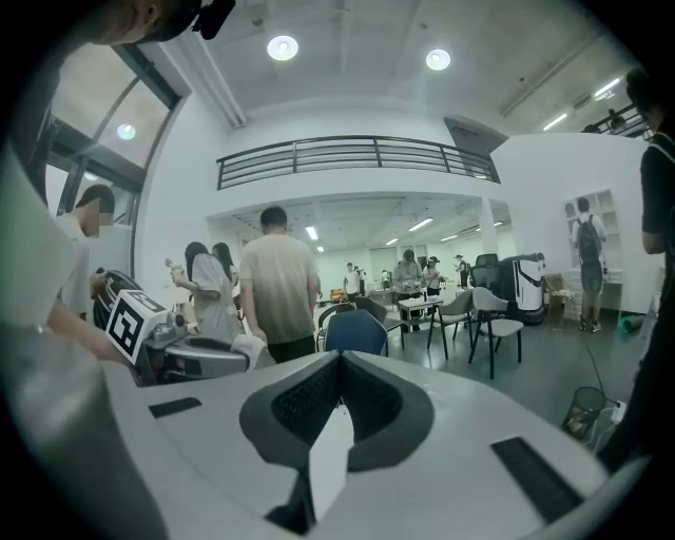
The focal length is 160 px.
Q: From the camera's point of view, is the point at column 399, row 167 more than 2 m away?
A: yes
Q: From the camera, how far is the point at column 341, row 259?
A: 7.0 m
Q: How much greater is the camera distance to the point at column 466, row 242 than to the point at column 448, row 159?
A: 3.8 m
